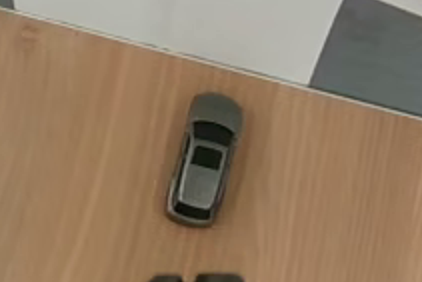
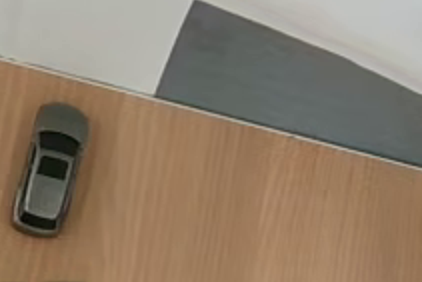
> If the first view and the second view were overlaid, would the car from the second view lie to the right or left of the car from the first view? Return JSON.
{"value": "left"}
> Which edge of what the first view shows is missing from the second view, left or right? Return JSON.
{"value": "left"}
